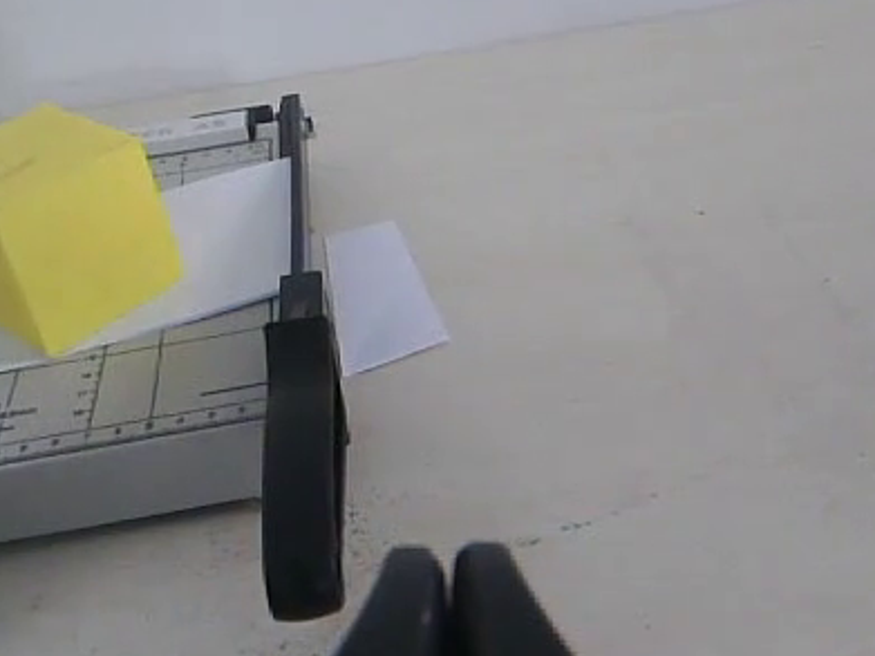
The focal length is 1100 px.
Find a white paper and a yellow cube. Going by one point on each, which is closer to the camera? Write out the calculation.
White paper: pixel (390, 321), depth ~ 44.8 cm
Yellow cube: pixel (45, 213), depth ~ 36.9 cm
Comparison: 36.9 < 44.8
Closer to the camera: yellow cube
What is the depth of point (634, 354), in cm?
41.2
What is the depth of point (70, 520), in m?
0.36
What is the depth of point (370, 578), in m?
0.34
